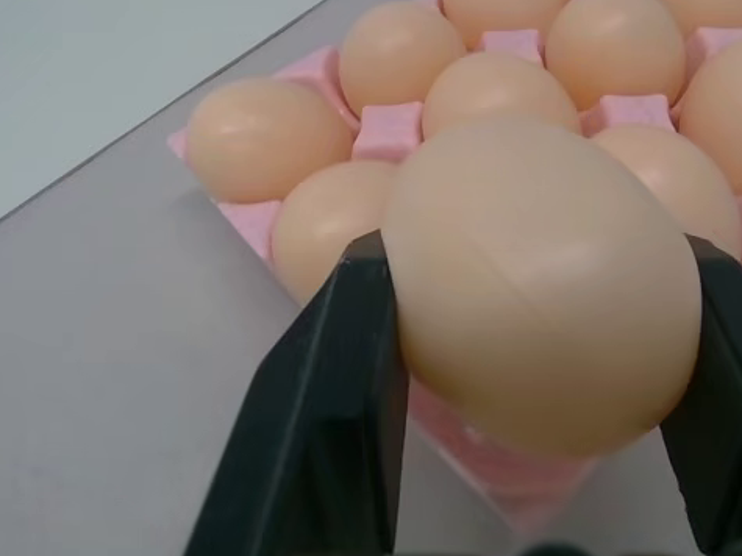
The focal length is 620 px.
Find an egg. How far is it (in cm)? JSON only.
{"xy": [544, 274], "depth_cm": 6.8}
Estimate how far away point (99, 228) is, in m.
0.19
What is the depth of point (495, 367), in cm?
7.0
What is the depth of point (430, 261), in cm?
7.3
